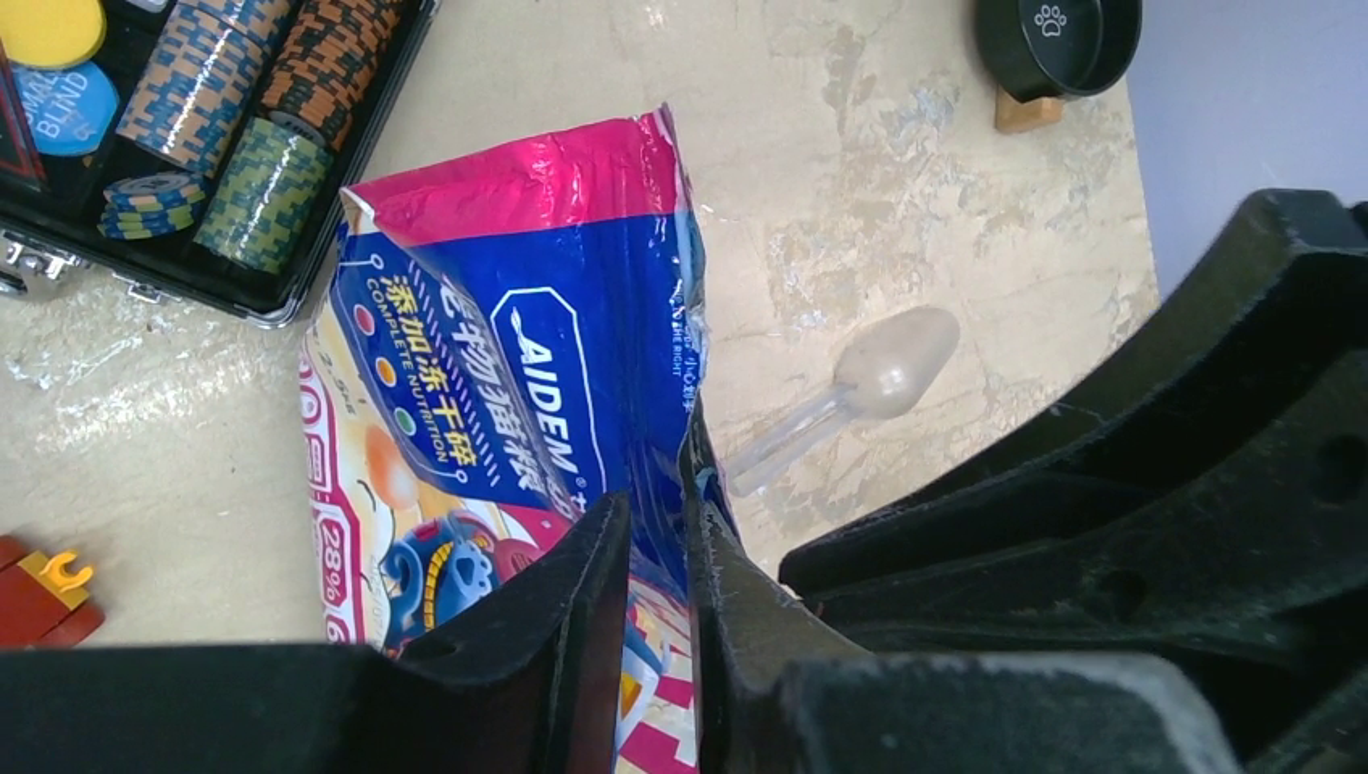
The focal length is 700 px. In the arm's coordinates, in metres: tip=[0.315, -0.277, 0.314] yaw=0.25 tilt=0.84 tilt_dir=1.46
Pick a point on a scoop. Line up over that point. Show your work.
Scoop: at (891, 363)
Where the gripper would land: (657, 506)
Error right in the image ~ 0.290 m
Error up in the image ~ 0.023 m
Image right, in the arm's axes = (cos(yaw), sin(yaw)) = (cos(0.25), sin(0.25)) = (0.969, 0.247)
Image up, in the arm's axes = (-sin(yaw), cos(yaw)) = (-0.247, 0.969)
Move = error right * image right + error up * image up = 0.290 * (0.969, 0.247) + 0.023 * (-0.247, 0.969) = (0.275, 0.094) m
Goal = tip + move = (0.315, -0.277) + (0.275, 0.094) = (0.590, -0.183) m
Length of the move = sqrt(0.275**2 + 0.094**2) = 0.291 m
Lined up already (within 0.02 m)? 0.291 >= 0.02, so no
